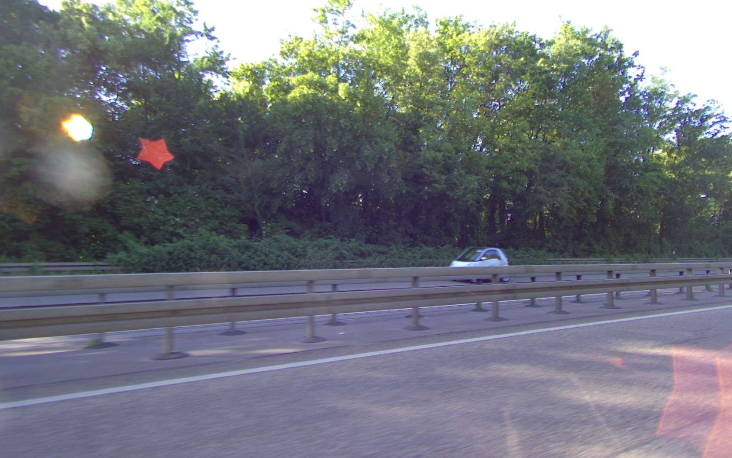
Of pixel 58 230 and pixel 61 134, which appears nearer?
pixel 61 134

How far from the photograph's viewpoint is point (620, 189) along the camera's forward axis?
38296 millimetres

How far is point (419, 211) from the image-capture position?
2884 cm

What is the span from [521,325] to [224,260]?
14.3 meters

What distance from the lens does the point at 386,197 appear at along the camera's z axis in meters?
28.6

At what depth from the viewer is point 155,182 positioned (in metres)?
21.4

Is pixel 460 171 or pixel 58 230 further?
pixel 460 171

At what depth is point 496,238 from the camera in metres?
34.0

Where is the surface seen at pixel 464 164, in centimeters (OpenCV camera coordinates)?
(665, -419, 2949)

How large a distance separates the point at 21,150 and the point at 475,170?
24626mm

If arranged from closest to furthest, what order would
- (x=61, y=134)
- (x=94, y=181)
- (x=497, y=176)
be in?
(x=61, y=134), (x=94, y=181), (x=497, y=176)

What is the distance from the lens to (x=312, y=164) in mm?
22947

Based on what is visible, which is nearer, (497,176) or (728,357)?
(728,357)

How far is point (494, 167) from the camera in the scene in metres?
31.3

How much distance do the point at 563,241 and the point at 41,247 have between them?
118ft

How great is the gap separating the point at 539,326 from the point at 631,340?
1.34m

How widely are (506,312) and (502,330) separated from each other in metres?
2.35

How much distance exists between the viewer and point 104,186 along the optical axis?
1982cm

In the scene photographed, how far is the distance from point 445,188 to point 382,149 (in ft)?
19.4

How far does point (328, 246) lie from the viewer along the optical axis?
21.8 m

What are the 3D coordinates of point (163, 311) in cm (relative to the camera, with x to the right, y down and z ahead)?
(-250, 97, 529)

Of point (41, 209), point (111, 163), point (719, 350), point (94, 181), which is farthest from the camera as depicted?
point (111, 163)

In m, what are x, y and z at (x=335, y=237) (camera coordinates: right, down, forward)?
(-1.62, 0.42, 23.13)
